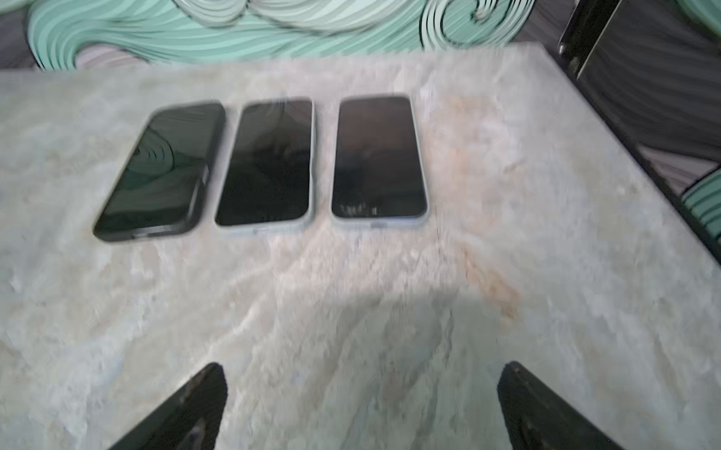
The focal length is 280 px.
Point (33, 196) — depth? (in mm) 239
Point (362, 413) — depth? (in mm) 143
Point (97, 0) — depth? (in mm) 351
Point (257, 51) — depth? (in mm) 389
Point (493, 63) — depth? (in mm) 333
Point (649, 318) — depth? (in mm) 163
